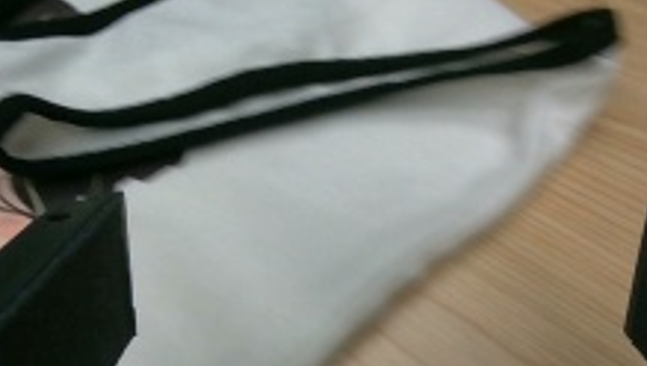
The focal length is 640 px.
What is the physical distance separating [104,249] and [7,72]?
0.366 feet

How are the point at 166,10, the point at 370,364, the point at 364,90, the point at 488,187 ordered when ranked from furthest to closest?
the point at 166,10 > the point at 364,90 > the point at 488,187 > the point at 370,364

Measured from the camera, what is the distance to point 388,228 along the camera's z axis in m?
0.156

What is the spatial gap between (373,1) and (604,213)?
0.104m

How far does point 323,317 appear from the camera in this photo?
0.141 metres

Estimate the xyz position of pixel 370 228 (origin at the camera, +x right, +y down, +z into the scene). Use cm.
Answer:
(1.2, 1.1, 15.7)

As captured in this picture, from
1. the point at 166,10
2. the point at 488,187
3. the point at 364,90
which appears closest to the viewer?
the point at 488,187

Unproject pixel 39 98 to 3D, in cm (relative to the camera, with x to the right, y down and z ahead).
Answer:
(-7.3, -2.2, 16.6)

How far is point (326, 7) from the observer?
0.216 m

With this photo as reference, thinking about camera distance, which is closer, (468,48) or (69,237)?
(69,237)

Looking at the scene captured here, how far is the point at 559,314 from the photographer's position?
147 millimetres

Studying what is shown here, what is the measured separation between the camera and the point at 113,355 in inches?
3.59

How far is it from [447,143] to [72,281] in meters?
0.120

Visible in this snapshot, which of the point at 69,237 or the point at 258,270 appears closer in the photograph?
the point at 69,237

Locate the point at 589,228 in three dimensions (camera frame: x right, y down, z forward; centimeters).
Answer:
(6.7, 1.2, 16.3)

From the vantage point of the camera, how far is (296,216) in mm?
161

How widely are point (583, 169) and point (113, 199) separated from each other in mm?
130

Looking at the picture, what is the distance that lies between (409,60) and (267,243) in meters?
0.073

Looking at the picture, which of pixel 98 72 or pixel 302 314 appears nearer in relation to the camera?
pixel 302 314

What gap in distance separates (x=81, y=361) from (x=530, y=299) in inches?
4.12

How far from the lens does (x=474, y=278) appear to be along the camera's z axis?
153 mm

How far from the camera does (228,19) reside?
20.3 cm

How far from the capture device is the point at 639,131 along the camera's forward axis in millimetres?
185
